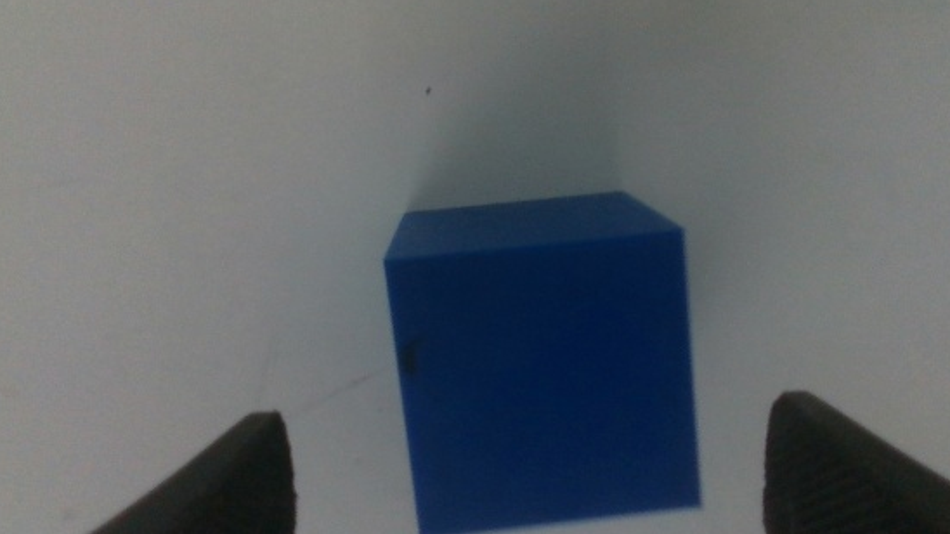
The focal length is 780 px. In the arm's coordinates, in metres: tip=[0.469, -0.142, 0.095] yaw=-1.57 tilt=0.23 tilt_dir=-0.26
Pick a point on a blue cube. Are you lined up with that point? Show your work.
Blue cube: at (545, 359)
Spot straight below the gripper: (535, 421)
Gap right in the picture ≈ 0.002 m
Gap up in the picture ≈ 0.010 m
Picture right, in the arm's axes = (cos(yaw), sin(yaw)) = (cos(-1.57), sin(-1.57)) = (0.001, -1.000)
Picture up, in the arm's axes = (-sin(yaw), cos(yaw)) = (1.000, 0.001)
Move = gap right · picture right + gap up · picture up = 0.002 · (0.001, -1.000) + 0.010 · (1.000, 0.001) = (0.010, -0.002) m
New position = tip + move = (0.469, -0.142) + (0.010, -0.002) = (0.479, -0.144) m
Length of the move = √(0.010² + (-0.002)²) = 0.010 m
Lined up (within 0.02 m)? 0.010 < 0.02, so yes
